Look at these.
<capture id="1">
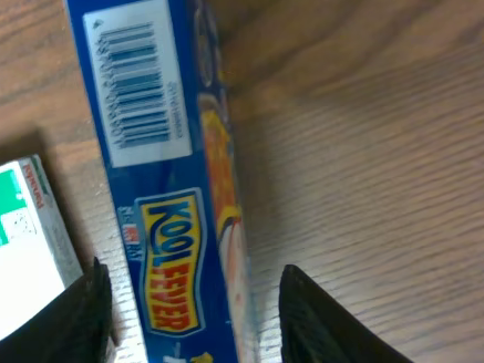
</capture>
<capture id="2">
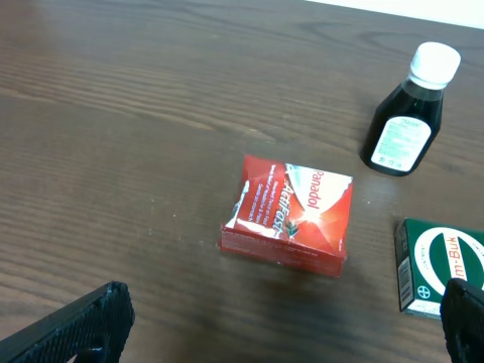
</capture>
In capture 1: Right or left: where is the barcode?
left
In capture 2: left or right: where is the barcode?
right
